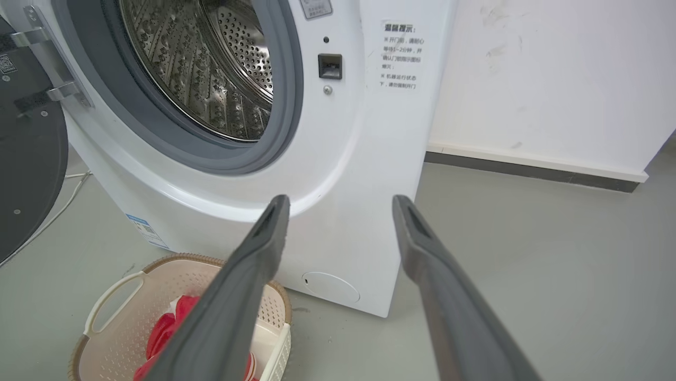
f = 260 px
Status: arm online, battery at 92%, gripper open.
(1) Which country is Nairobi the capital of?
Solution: Kenya
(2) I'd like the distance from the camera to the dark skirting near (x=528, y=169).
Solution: 82.9 centimetres.
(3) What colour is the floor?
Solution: The floor is grey.
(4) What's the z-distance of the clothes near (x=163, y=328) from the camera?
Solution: 49.0 centimetres.
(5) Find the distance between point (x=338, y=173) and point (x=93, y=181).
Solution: 111.0 centimetres.
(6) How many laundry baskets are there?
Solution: There is one laundry basket.
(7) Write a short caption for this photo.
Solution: A gripper reaches toward an open front-loading washing machine with a laundry basket beside it.
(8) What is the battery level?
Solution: 92%
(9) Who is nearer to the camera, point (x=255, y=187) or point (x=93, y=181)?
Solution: Point (x=255, y=187).
